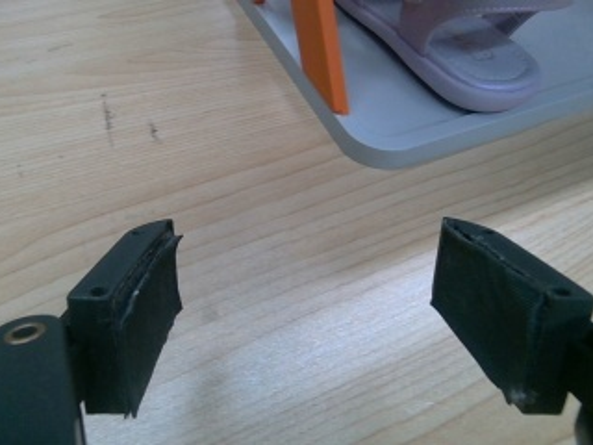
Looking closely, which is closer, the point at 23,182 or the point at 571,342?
the point at 571,342

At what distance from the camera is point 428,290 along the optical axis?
0.157m

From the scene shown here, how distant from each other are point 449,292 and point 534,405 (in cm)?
2.8

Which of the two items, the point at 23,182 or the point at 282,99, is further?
the point at 282,99

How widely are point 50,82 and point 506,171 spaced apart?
0.784ft

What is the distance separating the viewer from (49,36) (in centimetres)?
23.4

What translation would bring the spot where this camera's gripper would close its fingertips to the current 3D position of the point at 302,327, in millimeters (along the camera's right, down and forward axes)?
(2, 30, 31)

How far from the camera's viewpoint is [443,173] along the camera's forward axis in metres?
0.192

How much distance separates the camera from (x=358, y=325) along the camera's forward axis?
0.483 feet

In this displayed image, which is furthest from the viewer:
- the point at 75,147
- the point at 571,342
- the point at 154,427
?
the point at 75,147

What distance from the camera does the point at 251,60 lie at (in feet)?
0.758

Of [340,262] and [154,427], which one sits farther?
[340,262]

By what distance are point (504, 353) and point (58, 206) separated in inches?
6.65

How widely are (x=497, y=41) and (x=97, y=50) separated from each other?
0.718 ft

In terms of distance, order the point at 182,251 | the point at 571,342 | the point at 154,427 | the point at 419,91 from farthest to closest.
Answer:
the point at 419,91 > the point at 182,251 > the point at 154,427 > the point at 571,342

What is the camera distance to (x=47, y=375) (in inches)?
2.08

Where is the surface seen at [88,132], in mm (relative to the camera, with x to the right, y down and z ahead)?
(-103, -44, 191)

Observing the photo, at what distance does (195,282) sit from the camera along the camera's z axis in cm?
15.1

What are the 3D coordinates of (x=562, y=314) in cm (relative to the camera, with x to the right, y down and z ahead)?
(4.4, 1.5, 7.0)

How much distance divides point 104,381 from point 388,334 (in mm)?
103

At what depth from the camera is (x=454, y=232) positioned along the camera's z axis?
0.094 meters

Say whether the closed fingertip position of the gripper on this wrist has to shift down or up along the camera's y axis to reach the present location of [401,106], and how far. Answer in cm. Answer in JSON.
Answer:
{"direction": "up", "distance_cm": 6.4}

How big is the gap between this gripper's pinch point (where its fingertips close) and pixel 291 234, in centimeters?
5.2

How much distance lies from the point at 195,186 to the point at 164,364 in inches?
3.05

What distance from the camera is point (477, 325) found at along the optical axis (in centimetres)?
8.8

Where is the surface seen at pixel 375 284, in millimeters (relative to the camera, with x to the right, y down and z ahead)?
(30, 24, 157)

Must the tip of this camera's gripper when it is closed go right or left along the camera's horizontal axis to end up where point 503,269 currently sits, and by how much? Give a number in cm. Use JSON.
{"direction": "right", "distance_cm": 3.9}
